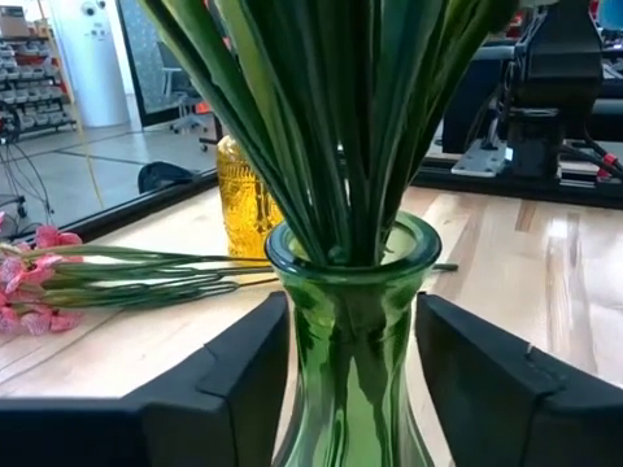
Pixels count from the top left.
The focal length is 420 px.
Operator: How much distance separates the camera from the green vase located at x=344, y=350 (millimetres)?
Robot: 88
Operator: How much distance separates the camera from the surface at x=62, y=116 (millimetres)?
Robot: 5155
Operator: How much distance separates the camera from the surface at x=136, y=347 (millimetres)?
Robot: 257
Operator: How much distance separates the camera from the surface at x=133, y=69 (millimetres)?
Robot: 5156
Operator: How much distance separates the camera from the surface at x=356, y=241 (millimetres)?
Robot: 79
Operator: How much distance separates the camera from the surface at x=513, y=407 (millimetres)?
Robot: 62
